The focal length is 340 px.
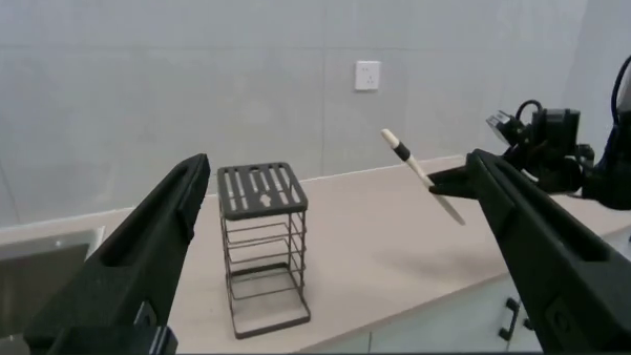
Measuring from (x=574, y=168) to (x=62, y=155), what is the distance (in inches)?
39.76

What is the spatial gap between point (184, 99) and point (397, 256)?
0.654 m

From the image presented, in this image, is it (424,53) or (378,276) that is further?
(424,53)

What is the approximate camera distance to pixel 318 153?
3.687 ft

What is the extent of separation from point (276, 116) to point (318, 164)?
223 millimetres

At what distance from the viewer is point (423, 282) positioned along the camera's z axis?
645 mm

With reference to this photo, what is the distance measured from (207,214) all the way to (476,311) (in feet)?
2.149

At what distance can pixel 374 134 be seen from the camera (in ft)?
3.903

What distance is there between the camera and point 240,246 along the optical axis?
0.722 meters

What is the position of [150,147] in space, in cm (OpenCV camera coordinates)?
(-42.5, -7.7, 88.8)

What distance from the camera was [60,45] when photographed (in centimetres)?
74.7

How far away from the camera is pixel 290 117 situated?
3.399 feet

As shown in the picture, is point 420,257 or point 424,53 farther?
point 424,53

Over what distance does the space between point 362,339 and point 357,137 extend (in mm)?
736

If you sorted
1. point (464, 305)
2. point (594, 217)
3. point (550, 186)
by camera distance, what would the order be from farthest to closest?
point (594, 217), point (464, 305), point (550, 186)

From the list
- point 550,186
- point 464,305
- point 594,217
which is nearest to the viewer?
point 550,186

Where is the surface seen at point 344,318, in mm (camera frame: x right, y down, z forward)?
(47, 225, 540)

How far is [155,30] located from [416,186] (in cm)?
84.6

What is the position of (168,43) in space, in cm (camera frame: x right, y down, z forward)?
(-35.6, -32.4, 83.8)

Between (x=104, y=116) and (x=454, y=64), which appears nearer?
(x=104, y=116)

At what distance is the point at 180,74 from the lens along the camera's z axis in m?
0.870

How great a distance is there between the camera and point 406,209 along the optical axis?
95.3 cm

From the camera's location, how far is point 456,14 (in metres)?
1.132
